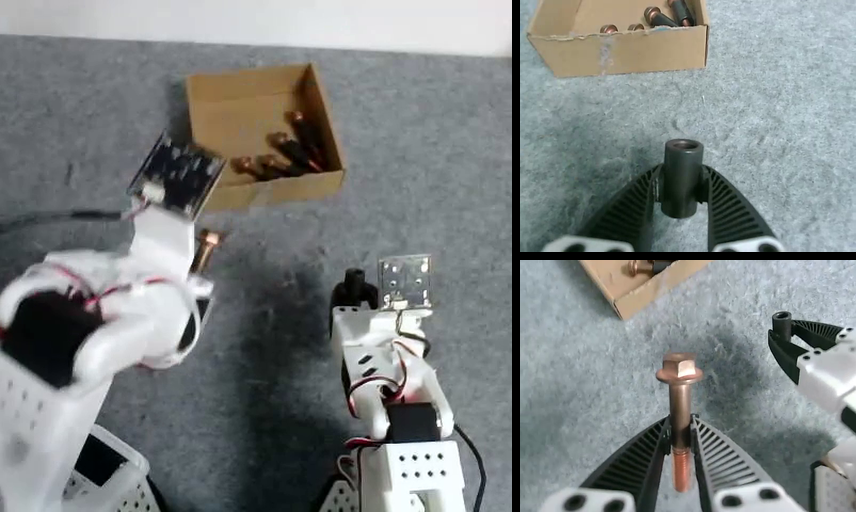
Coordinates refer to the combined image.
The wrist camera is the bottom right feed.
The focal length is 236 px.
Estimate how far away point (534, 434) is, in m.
0.288
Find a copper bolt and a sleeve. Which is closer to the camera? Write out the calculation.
Copper bolt: pixel (680, 402), depth ~ 11.6 cm
Sleeve: pixel (780, 321), depth ~ 23.2 cm
Comparison: 11.6 < 23.2
Closer: copper bolt
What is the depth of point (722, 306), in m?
0.315
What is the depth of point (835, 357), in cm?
18.3
